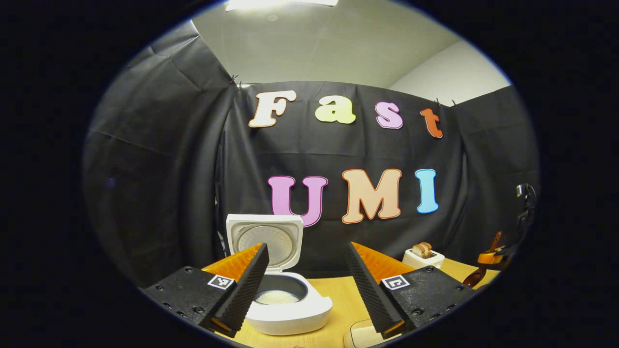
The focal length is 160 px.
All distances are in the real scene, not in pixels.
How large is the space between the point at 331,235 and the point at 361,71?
95.21 inches

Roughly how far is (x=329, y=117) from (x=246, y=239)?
803mm

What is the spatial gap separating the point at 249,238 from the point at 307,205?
1.372ft

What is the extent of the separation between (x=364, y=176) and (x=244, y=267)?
766mm

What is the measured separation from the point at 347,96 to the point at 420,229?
1.057 meters

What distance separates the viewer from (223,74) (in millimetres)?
648

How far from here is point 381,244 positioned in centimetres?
71.8

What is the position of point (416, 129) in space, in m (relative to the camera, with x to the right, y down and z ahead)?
(0.732, -0.361, 0.814)

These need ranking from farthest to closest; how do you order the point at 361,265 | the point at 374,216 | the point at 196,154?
the point at 374,216 > the point at 196,154 > the point at 361,265

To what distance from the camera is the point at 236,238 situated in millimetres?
384

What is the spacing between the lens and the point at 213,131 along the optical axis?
703 mm

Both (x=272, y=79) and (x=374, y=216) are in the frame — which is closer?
(x=374, y=216)

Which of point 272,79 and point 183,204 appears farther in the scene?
point 272,79

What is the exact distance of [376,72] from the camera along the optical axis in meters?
1.669

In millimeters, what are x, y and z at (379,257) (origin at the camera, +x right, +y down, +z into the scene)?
(56, 73, 98)

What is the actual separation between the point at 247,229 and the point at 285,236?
0.386 feet

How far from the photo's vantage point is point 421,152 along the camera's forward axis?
78.9 cm

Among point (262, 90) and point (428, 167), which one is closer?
point (428, 167)

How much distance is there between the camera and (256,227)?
0.406 meters

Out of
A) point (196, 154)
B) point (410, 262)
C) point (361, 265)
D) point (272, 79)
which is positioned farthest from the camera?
point (272, 79)

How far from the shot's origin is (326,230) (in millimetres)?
753

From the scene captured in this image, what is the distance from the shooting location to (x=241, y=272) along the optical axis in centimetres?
8.3

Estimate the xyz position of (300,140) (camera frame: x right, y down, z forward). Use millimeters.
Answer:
(-45, -220, 825)
